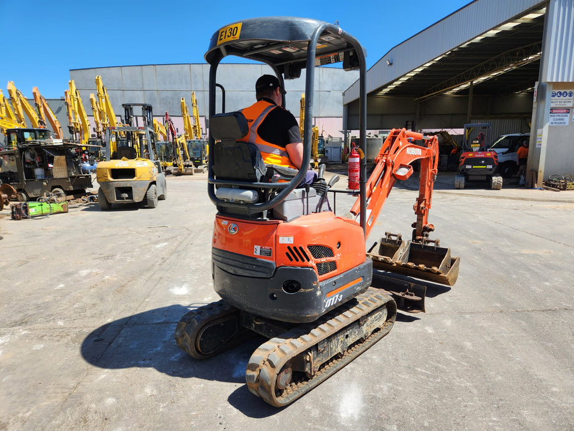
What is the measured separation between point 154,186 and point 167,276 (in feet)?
22.3

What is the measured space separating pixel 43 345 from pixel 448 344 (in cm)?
419

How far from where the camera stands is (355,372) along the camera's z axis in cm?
317

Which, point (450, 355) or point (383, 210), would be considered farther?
point (383, 210)

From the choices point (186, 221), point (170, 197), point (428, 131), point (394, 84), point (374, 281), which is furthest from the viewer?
point (428, 131)

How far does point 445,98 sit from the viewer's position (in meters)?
34.2

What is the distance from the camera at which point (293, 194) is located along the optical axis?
2951 mm

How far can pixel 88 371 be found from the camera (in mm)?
3279

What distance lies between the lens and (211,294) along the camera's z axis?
493cm

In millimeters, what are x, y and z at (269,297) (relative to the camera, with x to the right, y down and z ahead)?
(-143, 659, 2873)

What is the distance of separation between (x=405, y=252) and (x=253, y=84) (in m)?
38.5

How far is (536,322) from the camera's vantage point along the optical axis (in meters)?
4.01

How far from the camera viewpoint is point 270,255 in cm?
282

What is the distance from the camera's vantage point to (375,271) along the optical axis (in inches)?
193

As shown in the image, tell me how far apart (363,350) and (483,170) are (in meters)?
14.1

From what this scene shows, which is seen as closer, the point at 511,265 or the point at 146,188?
the point at 511,265

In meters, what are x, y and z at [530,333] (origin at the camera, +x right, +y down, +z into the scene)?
(2.58, 1.25, 3.79)

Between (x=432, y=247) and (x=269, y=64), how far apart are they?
135 inches

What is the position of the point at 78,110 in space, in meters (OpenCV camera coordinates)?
(-11.73, -5.90, 20.14)

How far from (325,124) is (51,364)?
138 ft

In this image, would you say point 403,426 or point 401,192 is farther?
point 401,192

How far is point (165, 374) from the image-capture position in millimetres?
3209

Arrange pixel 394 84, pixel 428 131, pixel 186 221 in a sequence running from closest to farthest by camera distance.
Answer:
pixel 186 221
pixel 394 84
pixel 428 131
